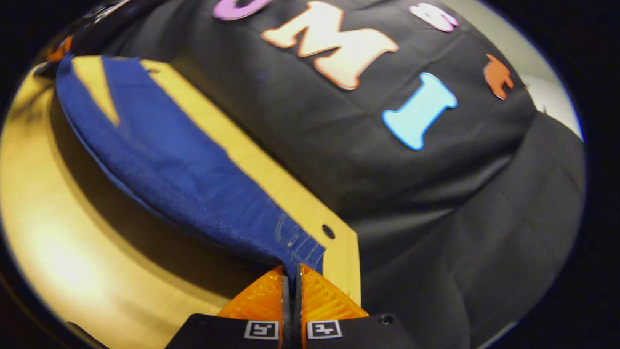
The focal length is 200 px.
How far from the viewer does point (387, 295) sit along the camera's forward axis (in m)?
0.599

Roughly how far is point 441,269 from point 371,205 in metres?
0.405

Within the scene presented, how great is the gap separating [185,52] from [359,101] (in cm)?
68.9

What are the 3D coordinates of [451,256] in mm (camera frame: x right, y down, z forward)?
(535, 332, 521)

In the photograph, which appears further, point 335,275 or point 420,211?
point 420,211

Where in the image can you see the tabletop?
(83,263)

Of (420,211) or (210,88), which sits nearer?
(210,88)

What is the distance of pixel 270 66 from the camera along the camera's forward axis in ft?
1.647

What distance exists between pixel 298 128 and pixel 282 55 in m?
0.268

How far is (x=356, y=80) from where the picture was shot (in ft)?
1.670

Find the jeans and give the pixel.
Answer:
(175, 165)

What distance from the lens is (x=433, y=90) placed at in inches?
19.68

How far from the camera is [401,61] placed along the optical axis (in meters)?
0.485

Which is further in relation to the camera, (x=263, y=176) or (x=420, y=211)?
(x=420, y=211)

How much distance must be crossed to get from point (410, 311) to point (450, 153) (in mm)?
651

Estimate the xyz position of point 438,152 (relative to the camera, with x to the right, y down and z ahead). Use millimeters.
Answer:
(431, -85, 553)

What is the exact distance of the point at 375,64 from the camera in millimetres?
492

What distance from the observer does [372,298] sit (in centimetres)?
63.3

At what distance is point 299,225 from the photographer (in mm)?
434
